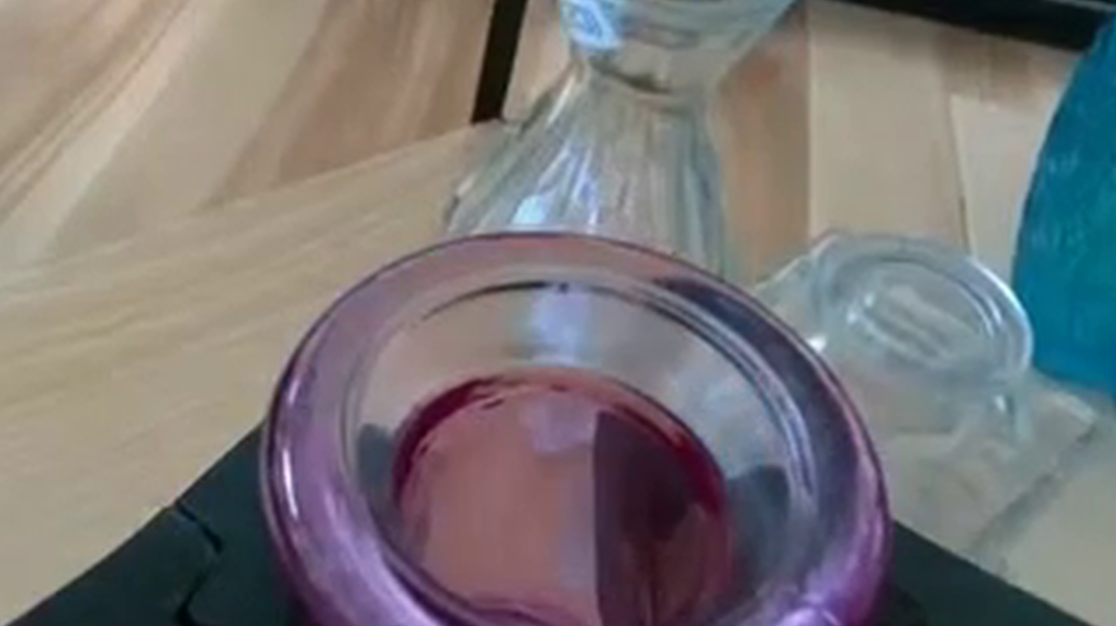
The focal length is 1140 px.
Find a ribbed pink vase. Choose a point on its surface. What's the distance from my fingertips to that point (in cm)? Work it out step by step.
Where the fingertips would meet: at (504, 421), depth ~ 11.0 cm
Ribbed pink vase: at (582, 522), depth ~ 7.2 cm
Ahead = object depth - fingertip depth = 7.2 - 11.0 = -3.8 cm
Right of the fingertips ~ 0.2 cm
Down from the fingertips ~ 0.0 cm
Distance = sqrt(ahead**2 + right**2 + down**2) = sqrt((-3.8)**2 + 0.2**2 + 0.0**2) = 3.8 cm
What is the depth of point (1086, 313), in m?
0.32
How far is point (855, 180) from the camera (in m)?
0.39
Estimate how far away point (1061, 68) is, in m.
0.46
